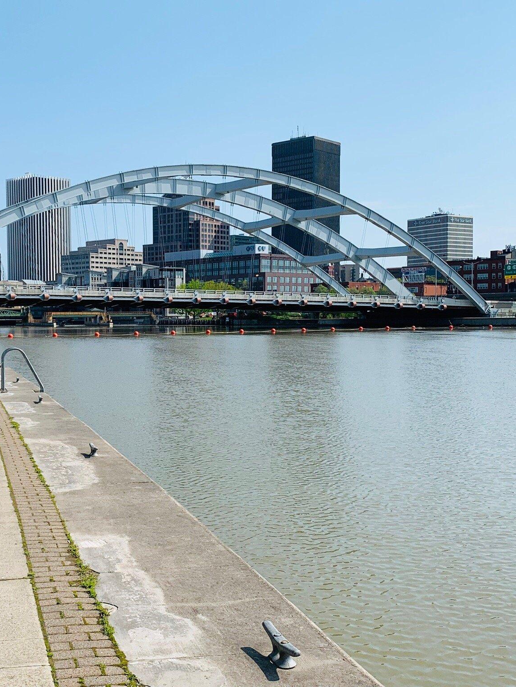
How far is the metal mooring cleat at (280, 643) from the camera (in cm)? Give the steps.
Edge pixels: (263, 621), (298, 656)
Real span ~ 27.9 cm
Span in pixels = sqrt((298 - 263)**2 + (656 - 621)**2) = 49 px
Focal length ~ 750 px
Distance = focal length * real span / span in pixels = 750 * 27.9 / 49 = 427.0 cm
